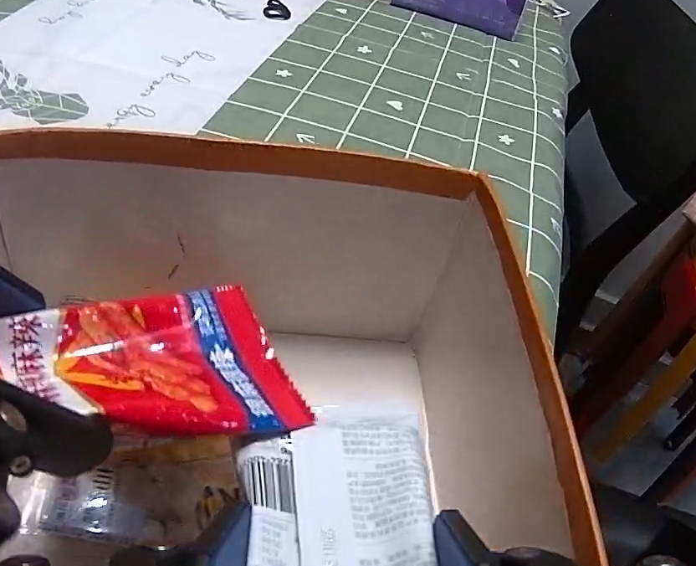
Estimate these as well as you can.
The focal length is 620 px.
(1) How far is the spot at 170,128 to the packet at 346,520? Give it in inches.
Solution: 14.4
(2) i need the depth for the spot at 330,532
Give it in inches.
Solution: 5.3
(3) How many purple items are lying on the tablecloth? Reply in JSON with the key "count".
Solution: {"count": 1}
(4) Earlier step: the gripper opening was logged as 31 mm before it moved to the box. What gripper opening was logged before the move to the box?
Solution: The logged gripper opening was 31 mm.
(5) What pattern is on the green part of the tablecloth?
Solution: White grid lines with small hearts, stars and arrows
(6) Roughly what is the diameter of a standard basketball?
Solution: About 24 cm
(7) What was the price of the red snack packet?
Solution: The photo doesn't show what the red snack packet cost, so I can't tell.
